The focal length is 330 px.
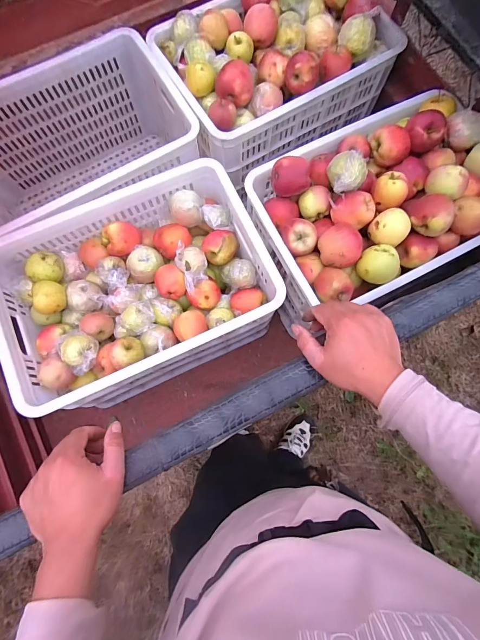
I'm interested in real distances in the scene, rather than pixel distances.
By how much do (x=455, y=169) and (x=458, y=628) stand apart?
67.8cm

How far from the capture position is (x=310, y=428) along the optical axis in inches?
50.88

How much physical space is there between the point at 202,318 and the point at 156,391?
0.302 meters

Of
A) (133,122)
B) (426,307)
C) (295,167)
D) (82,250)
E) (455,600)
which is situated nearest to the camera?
(455,600)

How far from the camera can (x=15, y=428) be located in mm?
759

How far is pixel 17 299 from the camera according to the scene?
0.691 metres

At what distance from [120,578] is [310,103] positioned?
161.1cm

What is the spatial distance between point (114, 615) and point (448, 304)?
1457 mm

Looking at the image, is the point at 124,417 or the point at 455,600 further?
the point at 124,417

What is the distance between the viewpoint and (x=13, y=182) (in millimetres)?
910

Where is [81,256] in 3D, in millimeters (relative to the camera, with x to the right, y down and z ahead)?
(-345, -137, 723)

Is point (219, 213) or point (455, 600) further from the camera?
point (219, 213)

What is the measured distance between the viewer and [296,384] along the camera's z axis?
43.9 cm

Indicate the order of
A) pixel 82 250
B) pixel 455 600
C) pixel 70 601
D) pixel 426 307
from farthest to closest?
pixel 82 250 > pixel 426 307 > pixel 70 601 > pixel 455 600

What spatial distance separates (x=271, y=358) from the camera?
0.891m

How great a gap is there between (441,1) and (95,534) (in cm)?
101.6

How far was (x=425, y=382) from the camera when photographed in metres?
0.386

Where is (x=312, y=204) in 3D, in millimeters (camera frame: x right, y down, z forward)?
(148, -237, 680)

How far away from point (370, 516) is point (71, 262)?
27.74 inches

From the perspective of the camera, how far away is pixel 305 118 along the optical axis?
806 mm

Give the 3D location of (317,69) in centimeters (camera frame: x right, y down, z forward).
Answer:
(16.5, -53.6, 70.8)

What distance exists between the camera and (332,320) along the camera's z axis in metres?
0.418

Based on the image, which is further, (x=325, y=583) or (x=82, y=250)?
(x=82, y=250)
